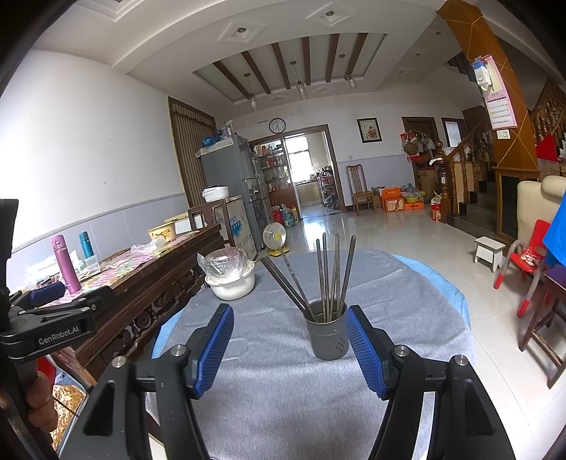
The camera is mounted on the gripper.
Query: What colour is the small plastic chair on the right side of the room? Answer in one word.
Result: Red
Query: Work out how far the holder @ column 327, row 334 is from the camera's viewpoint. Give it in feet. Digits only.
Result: 1.2
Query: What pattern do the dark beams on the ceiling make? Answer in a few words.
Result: Parallel stripes
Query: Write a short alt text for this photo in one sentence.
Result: A gripper reaches over a cloth-covered table holding a dark container of utensils in a large, high-ceilinged room.
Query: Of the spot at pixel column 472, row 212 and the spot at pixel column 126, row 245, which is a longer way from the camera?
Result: spot at pixel column 472, row 212
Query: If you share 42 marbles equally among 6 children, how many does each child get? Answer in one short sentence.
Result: Each child gets 7 marbles.
